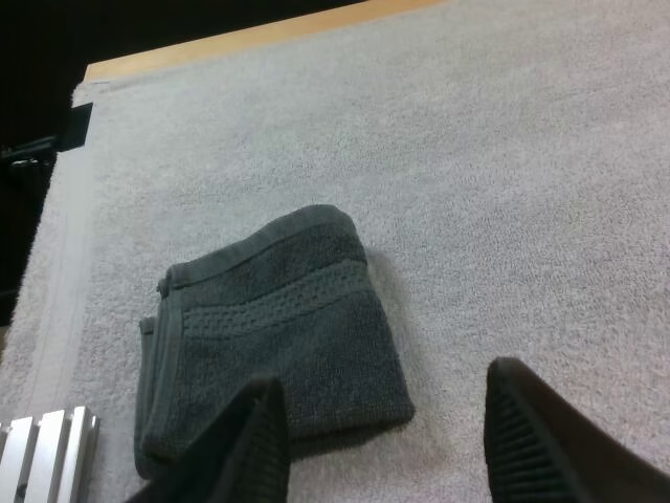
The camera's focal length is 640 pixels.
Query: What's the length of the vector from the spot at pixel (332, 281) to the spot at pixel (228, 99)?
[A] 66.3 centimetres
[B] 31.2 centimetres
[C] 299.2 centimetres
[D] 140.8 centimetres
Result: B
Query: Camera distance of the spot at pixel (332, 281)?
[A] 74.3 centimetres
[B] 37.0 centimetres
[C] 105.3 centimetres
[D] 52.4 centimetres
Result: B
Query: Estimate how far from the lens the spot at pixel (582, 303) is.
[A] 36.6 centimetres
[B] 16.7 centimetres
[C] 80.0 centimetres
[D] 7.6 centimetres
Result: A
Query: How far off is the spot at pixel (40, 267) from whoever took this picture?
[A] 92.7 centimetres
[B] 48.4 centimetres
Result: B
